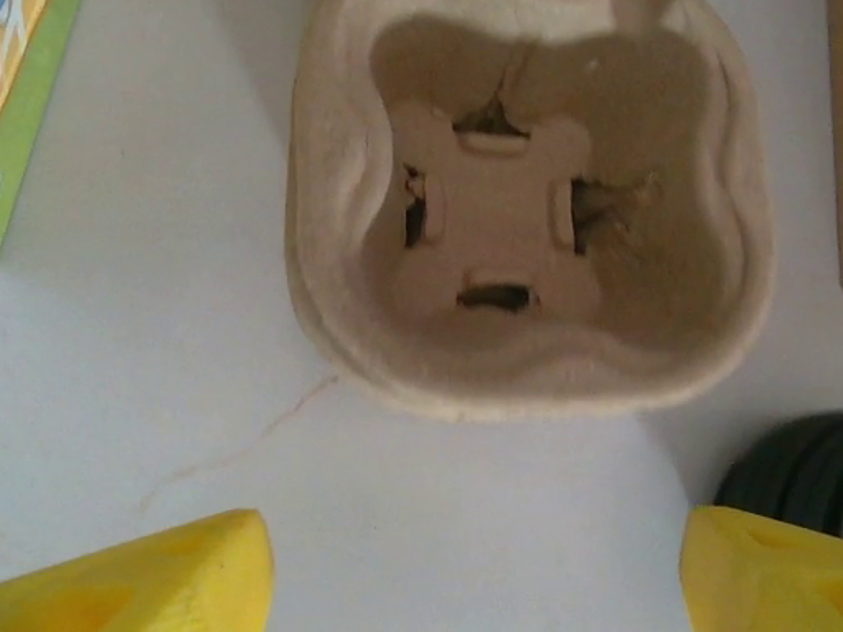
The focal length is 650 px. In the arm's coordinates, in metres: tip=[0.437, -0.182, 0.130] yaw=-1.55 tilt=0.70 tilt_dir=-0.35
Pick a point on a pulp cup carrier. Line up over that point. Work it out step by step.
Pulp cup carrier: pixel (530, 221)
Where the gripper would land: (372, 485)
Gap right in the image ≈ 0.036 m
Gap up in the image ≈ 0.071 m
Image right, in the arm's axes = (cos(yaw), sin(yaw)) = (cos(-1.55), sin(-1.55)) = (0.021, -1.000)
Image up, in the arm's axes = (-sin(yaw), cos(yaw)) = (1.000, 0.021)
Move = gap right * image right + gap up * image up = 0.036 * (0.021, -1.000) + 0.071 * (1.000, 0.021) = (0.072, -0.035) m
New position = tip + move = (0.437, -0.182) + (0.072, -0.035) = (0.509, -0.217) m
Length of the move = sqrt(0.072^2 + (-0.035)^2) = 0.080 m
Lined up to begin with (within 0.02 m)? 0.080 >= 0.02, so no
